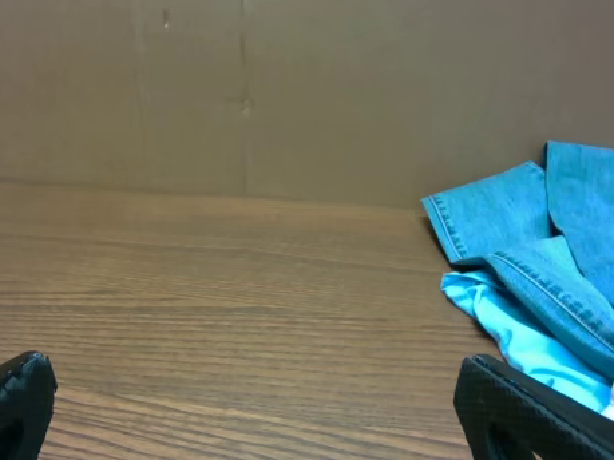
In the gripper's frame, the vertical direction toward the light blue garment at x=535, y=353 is down.
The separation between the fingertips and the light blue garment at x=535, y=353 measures 13.2 inches.
